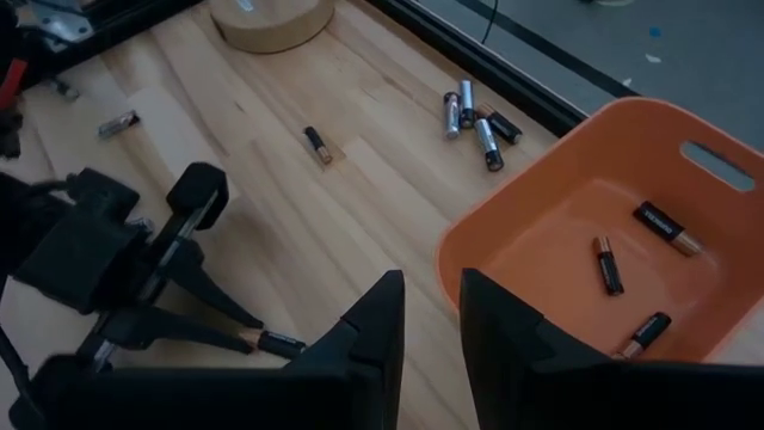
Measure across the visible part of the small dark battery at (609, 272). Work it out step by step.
Physical size ≈ 4.4 cm
Opposite edges: (599, 236), (616, 295)
Size in the image = √((616 - 599)² + (295 - 236)²) = 61 px
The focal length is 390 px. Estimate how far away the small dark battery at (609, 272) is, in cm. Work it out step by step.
Depth = focal length × physical size / size in the image = 390 × 4.4 / 61 = 28.1 cm
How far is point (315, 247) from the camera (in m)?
0.318
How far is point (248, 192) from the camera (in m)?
0.350
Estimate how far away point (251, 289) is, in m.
0.305
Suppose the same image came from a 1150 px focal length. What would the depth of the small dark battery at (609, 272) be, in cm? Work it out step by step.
Depth = focal length × physical size / size in the image = 1150 × 4.4 / 61 = 83.0 cm
